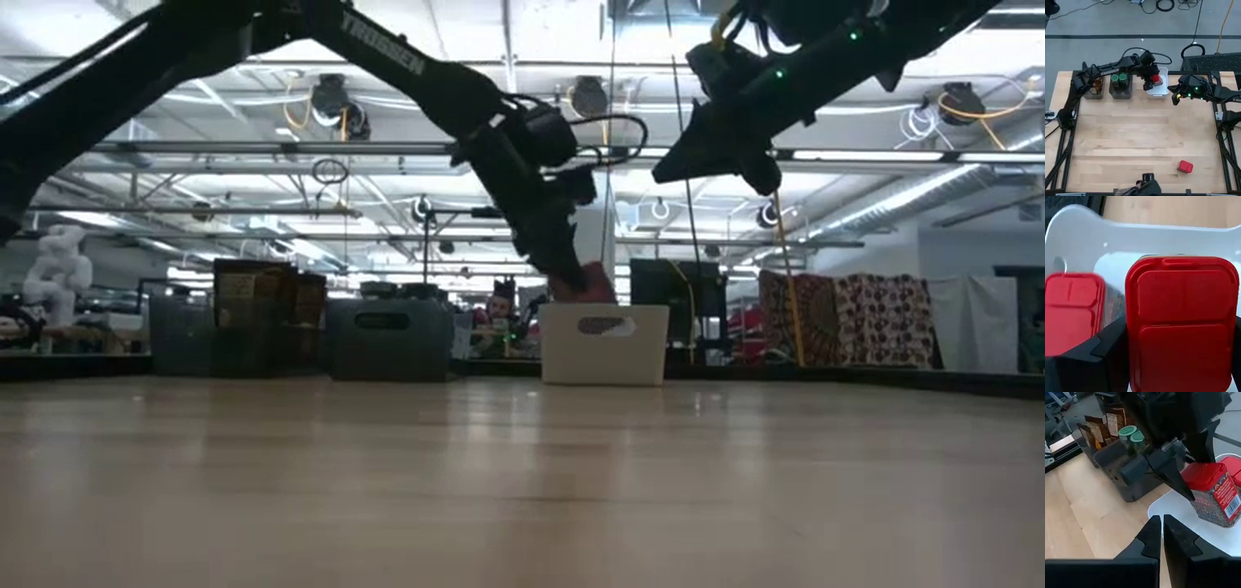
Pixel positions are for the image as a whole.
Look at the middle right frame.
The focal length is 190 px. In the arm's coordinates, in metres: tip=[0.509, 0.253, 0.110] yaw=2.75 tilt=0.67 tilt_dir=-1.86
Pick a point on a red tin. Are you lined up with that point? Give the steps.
Red tin: at (1181, 321)
Where the gripper would land, going straight down: (1179, 321)
Gap right in the image ~ 0.001 m
Gap up in the image ~ -0.005 m
Image right, in the arm's axes = (cos(yaw), sin(yaw)) = (cos(2.75), sin(2.75)) = (-0.924, 0.382)
Image up, in the arm's axes = (-sin(yaw), cos(yaw)) = (-0.382, -0.924)
Move = gap right * image right + gap up * image up = 0.001 * (-0.924, 0.382) + (-0.005) * (-0.382, -0.924) = (0.001, 0.005) m
Target = tip + move = (0.509, 0.253) + (0.001, 0.005) = (0.510, 0.258) m
Distance to move = sqrt(0.001**2 + 0.005**2) = 0.005 m
Lined up (within 0.02 m)? 0.005 < 0.02, so yes
